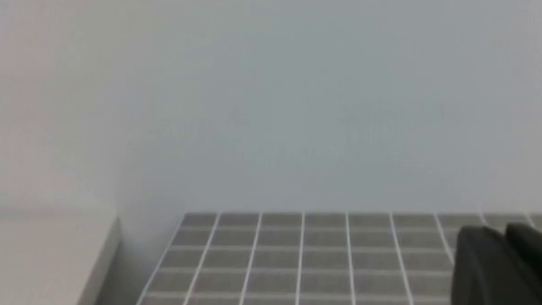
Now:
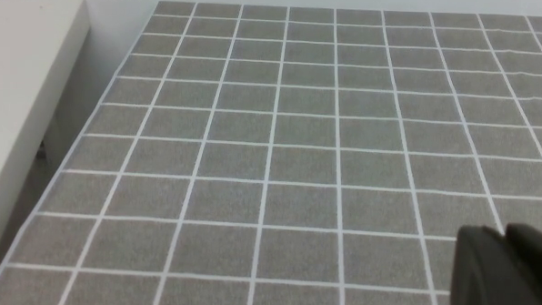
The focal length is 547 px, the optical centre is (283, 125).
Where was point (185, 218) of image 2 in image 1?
out of view
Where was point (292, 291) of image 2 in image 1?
out of view
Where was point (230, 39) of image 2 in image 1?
[251, 246]
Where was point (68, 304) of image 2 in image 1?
out of view
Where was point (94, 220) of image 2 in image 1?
out of view
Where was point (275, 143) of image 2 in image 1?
out of view
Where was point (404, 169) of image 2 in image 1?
out of view
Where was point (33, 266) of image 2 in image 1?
out of view
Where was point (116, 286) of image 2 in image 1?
out of view
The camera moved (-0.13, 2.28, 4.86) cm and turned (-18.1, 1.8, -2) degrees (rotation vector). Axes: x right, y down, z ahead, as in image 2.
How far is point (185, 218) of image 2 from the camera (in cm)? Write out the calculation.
In image 1: out of view, so can't triangulate
Estimated depth ≈ 33.6 cm
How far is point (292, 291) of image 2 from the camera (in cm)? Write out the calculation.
In image 1: out of view, so can't triangulate
Estimated depth ≈ 29.8 cm
